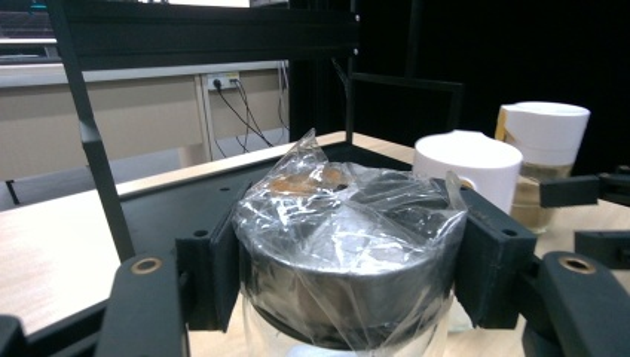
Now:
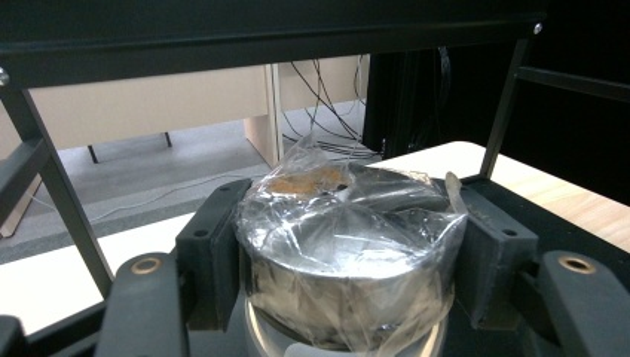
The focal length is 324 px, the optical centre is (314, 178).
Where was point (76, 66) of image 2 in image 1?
[111, 62]
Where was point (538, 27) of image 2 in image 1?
[356, 50]
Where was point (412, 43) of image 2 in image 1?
[284, 57]
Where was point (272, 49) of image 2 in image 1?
[208, 58]
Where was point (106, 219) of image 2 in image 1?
hidden
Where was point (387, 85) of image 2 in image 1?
[305, 111]
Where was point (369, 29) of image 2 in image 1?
[258, 49]
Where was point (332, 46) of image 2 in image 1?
[239, 58]
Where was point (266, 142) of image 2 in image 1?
hidden
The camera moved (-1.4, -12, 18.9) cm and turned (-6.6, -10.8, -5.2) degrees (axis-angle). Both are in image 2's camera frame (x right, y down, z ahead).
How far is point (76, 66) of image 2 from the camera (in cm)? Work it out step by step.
In image 1: (111, 62)
Lens distortion: small
Without the rotation = (111, 62) rotated by (6.6, 10.8, 5.2) degrees = (192, 16)
Parallax in x = 192 − 76 = 116 px
Pixels from centre = 192 − 314 = -122 px
Depth = (focal length × move right − pixels from centre × move ahead) / parallax = (324 × (-1.4) − (-122) × 18.9) / 116 = (-453.6 − (-2305.8)) / 116 = 1852.2 / 116 = 16.0 cm
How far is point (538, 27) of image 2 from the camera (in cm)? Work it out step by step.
In image 1: (356, 50)
Lens distortion: small
Without the rotation = (356, 50) rotated by (6.6, 10.8, 5.2) degrees = (439, 5)
Parallax in x = 439 − 538 = -99 px
Pixels from centre = 439 − 314 = 125 px
Depth = (focal length × move right − pixels from centre × move ahead) / parallax = (324 × (-1.4) − 125 × 18.9) / (-99) = (-453.6 − 2362.5) / (-99) = -2816.1 / (-99) = 28.4 cm
